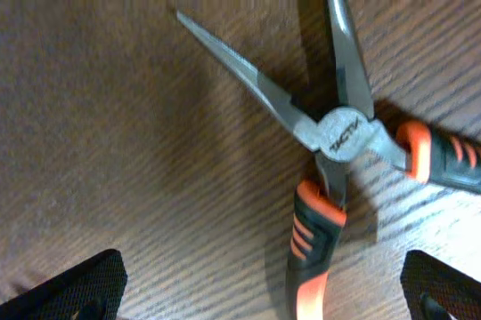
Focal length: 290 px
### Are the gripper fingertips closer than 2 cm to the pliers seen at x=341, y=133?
no

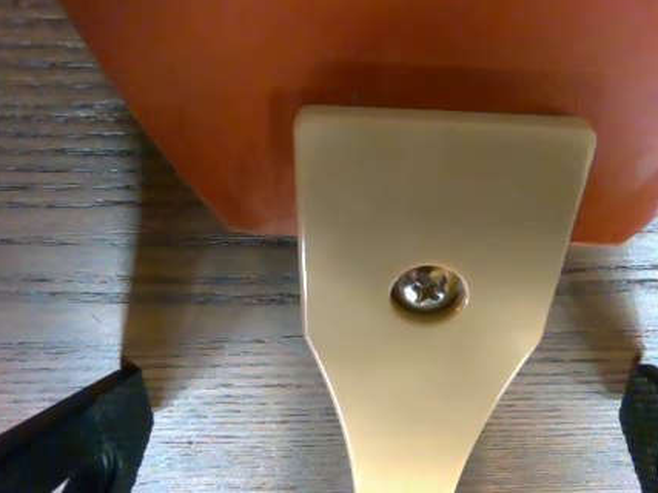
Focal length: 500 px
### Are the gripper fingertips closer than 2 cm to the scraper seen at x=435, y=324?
no

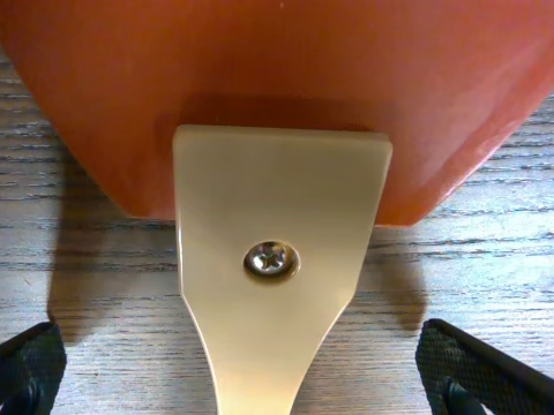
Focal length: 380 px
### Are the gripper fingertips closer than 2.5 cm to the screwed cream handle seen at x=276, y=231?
no

